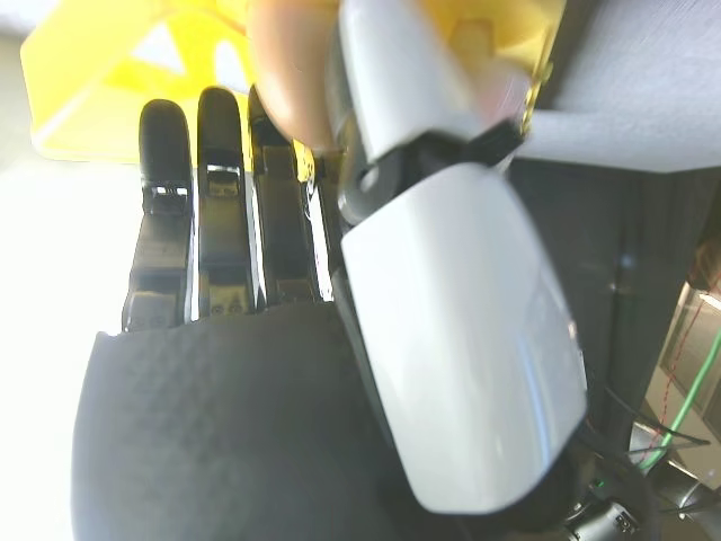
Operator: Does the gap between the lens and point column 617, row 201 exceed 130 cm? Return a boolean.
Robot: false
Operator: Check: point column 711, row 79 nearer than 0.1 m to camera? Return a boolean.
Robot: false
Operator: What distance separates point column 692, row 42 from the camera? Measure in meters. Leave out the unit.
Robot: 0.136
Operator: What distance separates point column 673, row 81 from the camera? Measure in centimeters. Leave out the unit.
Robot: 18.1
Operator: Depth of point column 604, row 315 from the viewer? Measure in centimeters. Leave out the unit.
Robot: 92.8
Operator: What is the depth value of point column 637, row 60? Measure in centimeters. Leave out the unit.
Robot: 16.3
